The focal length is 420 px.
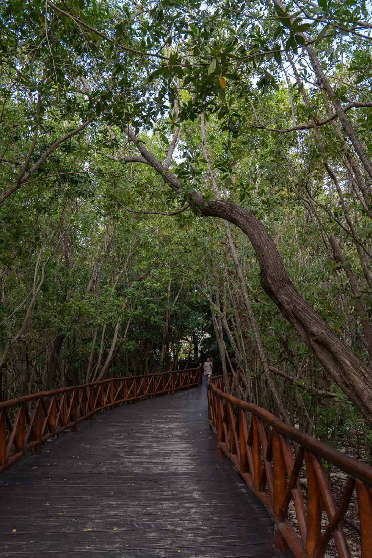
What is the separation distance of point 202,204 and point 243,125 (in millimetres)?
1325

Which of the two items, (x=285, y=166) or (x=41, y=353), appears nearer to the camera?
(x=285, y=166)

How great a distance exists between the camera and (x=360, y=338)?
5.95m

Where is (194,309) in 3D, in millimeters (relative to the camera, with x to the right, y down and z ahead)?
(470, 1721, 24037)

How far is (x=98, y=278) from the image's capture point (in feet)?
41.7

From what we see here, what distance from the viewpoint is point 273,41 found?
141 inches

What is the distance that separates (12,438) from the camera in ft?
16.3

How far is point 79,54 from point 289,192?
3415 mm

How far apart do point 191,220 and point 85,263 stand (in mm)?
8385

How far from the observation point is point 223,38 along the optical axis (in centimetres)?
476

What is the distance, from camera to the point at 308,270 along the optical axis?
7.15 metres

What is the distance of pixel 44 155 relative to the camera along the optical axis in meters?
5.22

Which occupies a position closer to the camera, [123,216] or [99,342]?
[123,216]

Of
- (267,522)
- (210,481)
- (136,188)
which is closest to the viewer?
(267,522)

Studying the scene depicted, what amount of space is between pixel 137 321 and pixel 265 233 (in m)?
14.4

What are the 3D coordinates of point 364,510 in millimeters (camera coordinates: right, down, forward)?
(779, 1012, 1829)

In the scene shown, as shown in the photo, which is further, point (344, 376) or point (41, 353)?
point (41, 353)

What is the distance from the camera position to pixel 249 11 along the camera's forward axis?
4.04 metres

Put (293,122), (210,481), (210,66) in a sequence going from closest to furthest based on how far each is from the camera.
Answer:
1. (210,66)
2. (210,481)
3. (293,122)

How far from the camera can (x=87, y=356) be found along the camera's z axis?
14.5m

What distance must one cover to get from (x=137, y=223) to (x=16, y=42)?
8.06 metres

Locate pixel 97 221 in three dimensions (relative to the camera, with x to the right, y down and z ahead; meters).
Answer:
(-2.65, -1.71, 12.63)

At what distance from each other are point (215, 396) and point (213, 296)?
40.7ft
